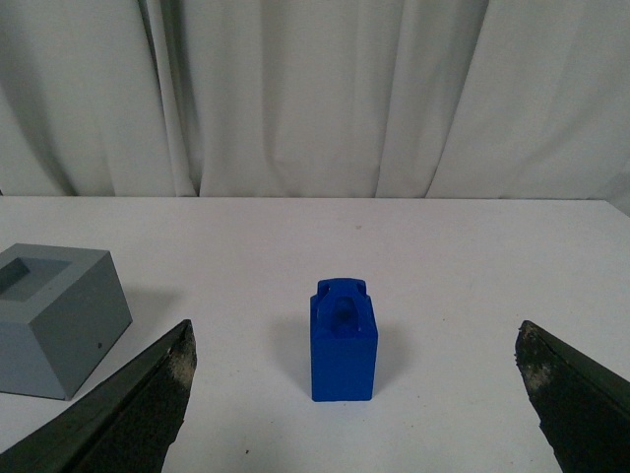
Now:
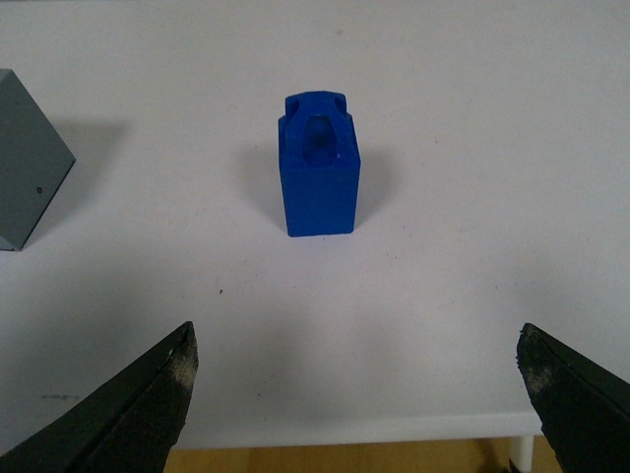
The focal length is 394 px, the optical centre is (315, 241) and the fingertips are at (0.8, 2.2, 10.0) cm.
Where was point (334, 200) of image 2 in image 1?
[355, 365]
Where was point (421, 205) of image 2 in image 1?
[434, 377]
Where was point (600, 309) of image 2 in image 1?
out of view
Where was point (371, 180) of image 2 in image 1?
[387, 352]
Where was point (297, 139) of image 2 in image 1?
[327, 314]
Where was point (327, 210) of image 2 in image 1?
[349, 377]
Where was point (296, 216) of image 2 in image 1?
[321, 382]
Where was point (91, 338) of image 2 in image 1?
out of view
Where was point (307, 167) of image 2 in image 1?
[334, 338]
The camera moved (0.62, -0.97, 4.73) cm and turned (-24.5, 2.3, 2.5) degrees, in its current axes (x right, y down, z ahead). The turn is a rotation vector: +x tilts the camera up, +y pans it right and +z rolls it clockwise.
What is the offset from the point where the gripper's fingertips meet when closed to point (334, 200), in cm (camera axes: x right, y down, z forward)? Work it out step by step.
In image 1: (355, 365)
Lens distortion: small
Corrected for the turn = (355, 365) rotated by (24.5, -2.3, -2.5) degrees = (339, 191)
Shift in y = 191 − 200 = -9 px, too small to triangulate
Depth ≈ 24.2 cm
Right of the camera = (x − centre x) × depth ÷ focal length = (334 − 315) × 24.2 ÷ 394 = 1.2 cm
Down from the camera = (y − centre y) × depth ÷ focal length = (200 − 241) × 24.2 ÷ 394 = -2.5 cm
From the fingertips = (right, down, depth) − fingertips = (1.2, -2.5, 24.2) − (0.8, 2.2, 10.0) = (0.4, -4.7, 14.2) cm
Between the fingers? no
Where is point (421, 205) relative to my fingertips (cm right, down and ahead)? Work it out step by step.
In image 1: (434, 377)
Lens distortion: small
Corrected for the turn = (434, 377) rotated by (24.5, -2.3, -2.5) degrees = (413, 198)
Shift in x = 413 − 421 = -8 px, too small to triangulate
Depth ≈ 28.5 cm
Right of the camera = (x − centre x) × depth ÷ focal length = (421 − 315) × 28.5 ÷ 394 = 7.7 cm
Down from the camera = (y − centre y) × depth ÷ focal length = (205 − 241) × 28.5 ÷ 394 = -2.6 cm
From the fingertips = (right, down, depth) − fingertips = (7.7, -2.6, 28.5) − (0.8, 2.2, 10.0) = (6.9, -4.8, 18.5) cm
Between the fingers? no
